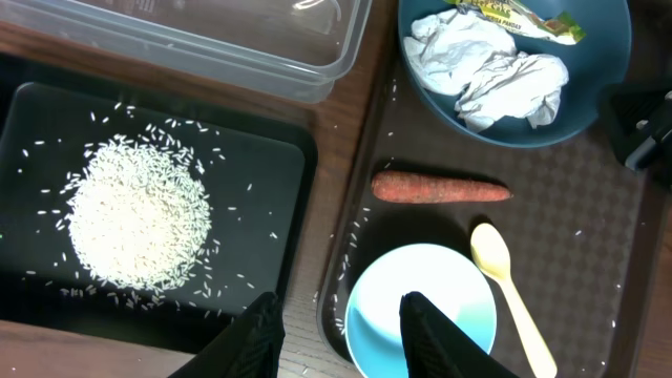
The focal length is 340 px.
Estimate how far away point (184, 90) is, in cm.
29.7
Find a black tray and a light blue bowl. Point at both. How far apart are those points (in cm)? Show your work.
Black tray: pixel (53, 96), depth: about 28.5 cm
Light blue bowl: pixel (423, 268), depth: about 29.1 cm
Offset across the image: about 34.6 cm
Depth offset = 29.1 - 28.5 = 0.6 cm
Straight-line distance = sqrt(offset across the image^2 + depth offset^2) = sqrt(34.6^2 + 0.6^2) = 34.6 cm
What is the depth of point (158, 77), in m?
0.29
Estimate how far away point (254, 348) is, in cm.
7.4
